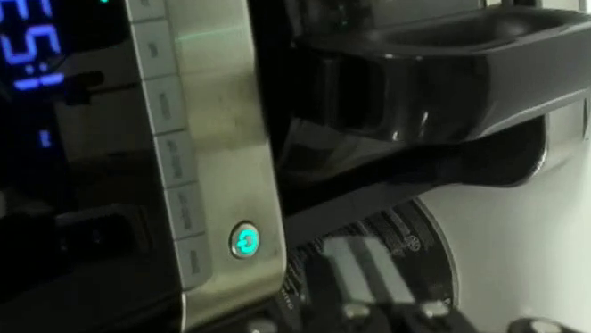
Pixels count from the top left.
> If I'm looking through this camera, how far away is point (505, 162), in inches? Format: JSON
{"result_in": 14.5}
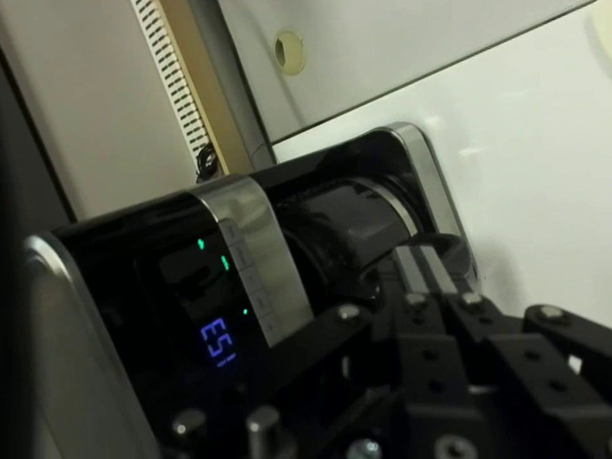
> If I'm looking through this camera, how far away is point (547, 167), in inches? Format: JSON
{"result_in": 16.3}
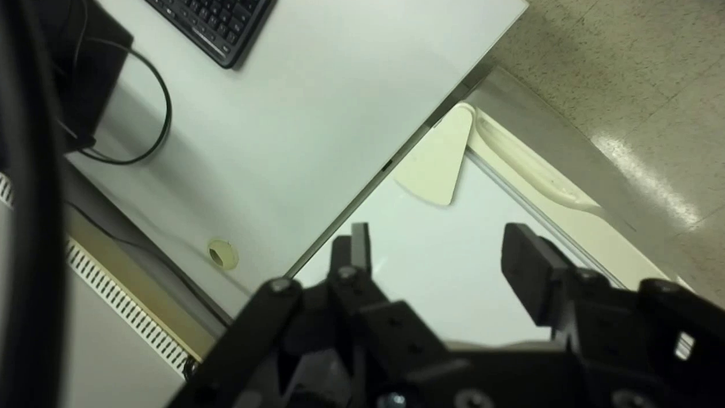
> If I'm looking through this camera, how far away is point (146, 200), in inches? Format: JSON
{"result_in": 36.0}
